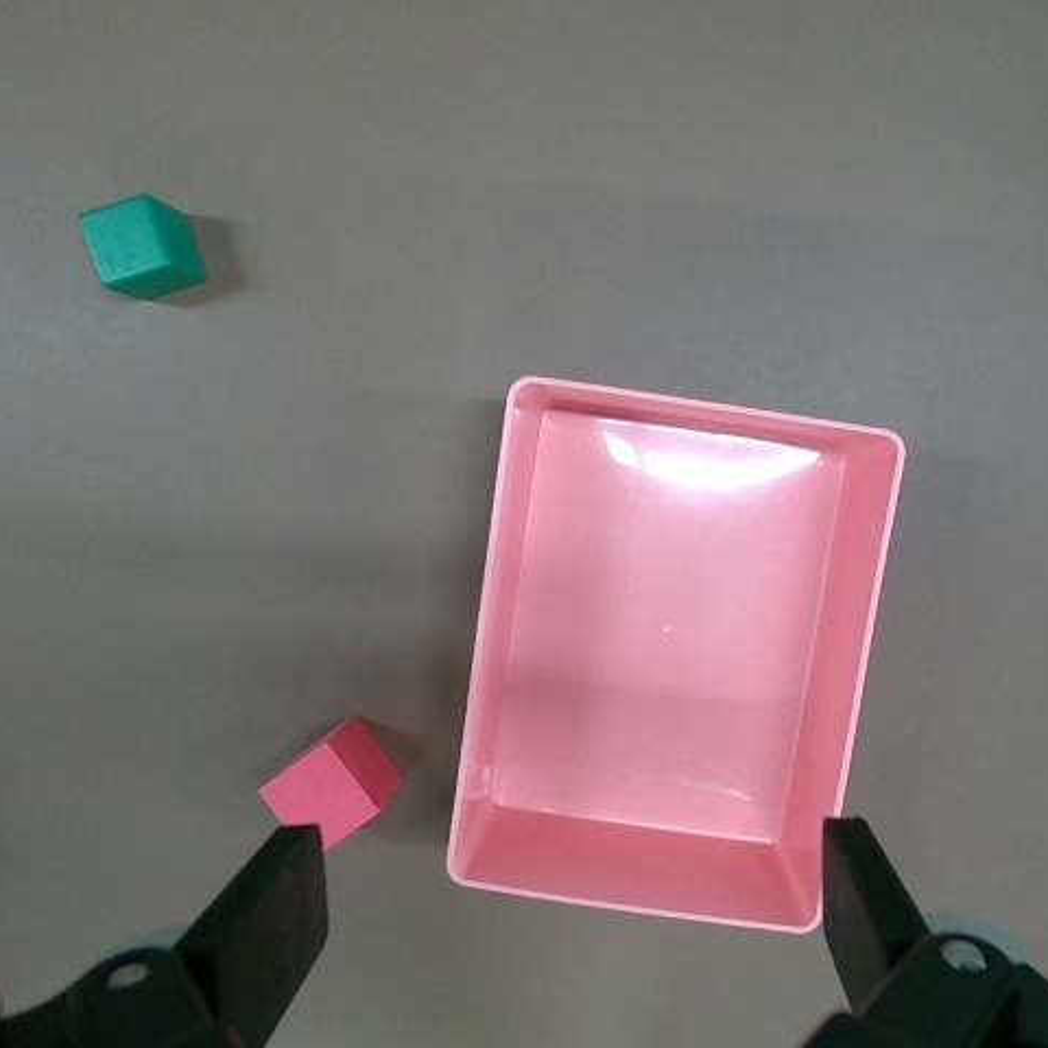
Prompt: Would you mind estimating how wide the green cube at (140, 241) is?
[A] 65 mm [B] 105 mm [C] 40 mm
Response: A

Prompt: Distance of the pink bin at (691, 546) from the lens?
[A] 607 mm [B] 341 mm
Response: A

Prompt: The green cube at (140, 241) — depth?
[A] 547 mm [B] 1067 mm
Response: A

